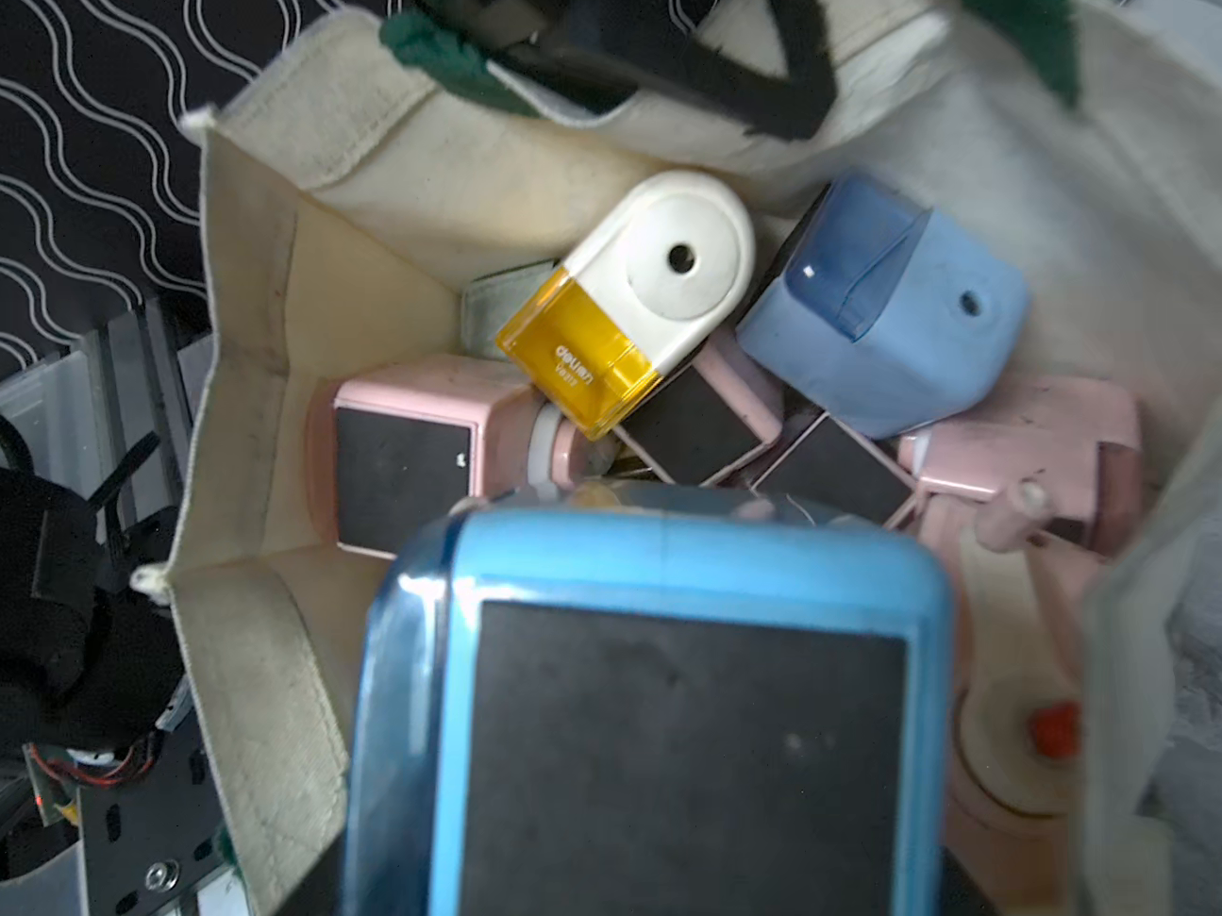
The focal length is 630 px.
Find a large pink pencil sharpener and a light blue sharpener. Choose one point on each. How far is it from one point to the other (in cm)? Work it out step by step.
Large pink pencil sharpener: pixel (436, 418), depth ≈ 18.8 cm
Light blue sharpener: pixel (882, 324), depth ≈ 20.4 cm
Difference across the image ≈ 14.2 cm
Depth difference = 20.4 - 18.8 = 1.6 cm
Straight-line distance = √(difference across the image² + depth difference²) = √(14.2² + 1.6²) = 14.3 cm
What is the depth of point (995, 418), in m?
0.22
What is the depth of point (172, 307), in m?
0.49
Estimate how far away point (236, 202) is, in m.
0.17
